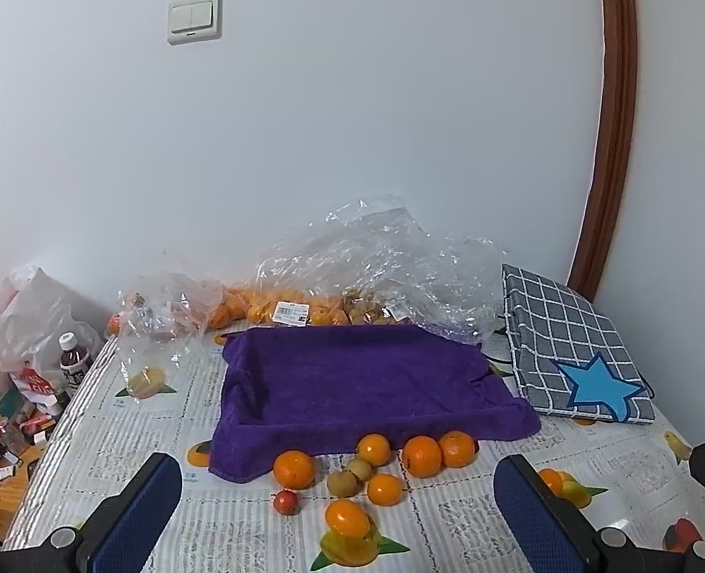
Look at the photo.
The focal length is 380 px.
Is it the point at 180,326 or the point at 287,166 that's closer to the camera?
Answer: point at 180,326
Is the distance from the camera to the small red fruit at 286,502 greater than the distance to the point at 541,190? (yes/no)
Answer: no
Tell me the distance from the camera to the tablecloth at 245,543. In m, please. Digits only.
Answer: 0.261
